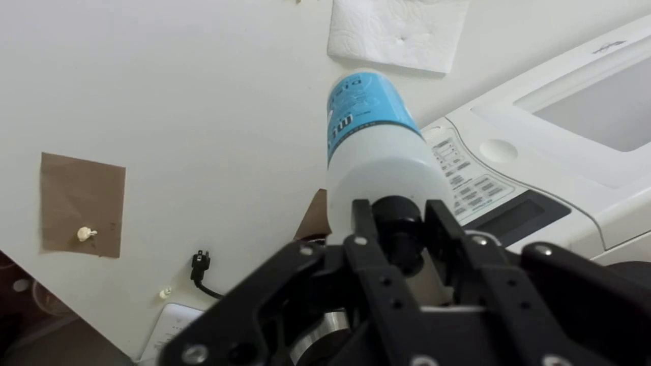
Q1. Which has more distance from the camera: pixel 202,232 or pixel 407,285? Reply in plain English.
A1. The more distant is pixel 202,232.

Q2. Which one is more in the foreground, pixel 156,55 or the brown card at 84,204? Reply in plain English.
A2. It's pixel 156,55.

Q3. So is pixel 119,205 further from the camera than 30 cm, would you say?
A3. yes

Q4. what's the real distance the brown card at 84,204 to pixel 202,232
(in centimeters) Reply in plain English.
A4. 17.0 cm

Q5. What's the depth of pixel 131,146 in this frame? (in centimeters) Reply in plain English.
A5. The depth is 51.4 cm.

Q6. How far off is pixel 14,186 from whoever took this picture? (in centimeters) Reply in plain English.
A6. Its depth is about 51.9 cm.

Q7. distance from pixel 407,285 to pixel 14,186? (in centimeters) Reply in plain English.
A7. roughly 62.3 cm

